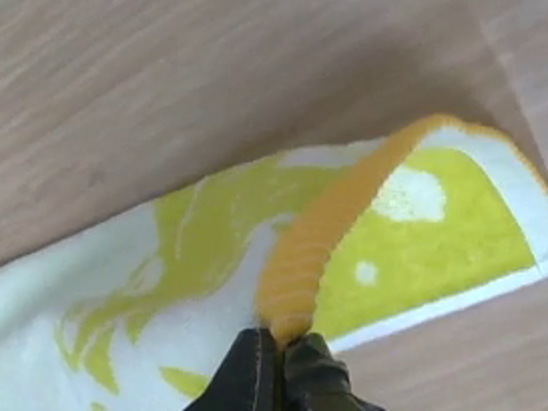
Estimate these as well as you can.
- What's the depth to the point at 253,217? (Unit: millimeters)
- 295 millimeters
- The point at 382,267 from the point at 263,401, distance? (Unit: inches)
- 8.0 inches
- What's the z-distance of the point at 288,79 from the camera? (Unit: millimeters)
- 292 millimeters
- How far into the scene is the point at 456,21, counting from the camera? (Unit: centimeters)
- 27.0 centimeters
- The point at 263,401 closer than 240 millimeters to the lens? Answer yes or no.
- Yes
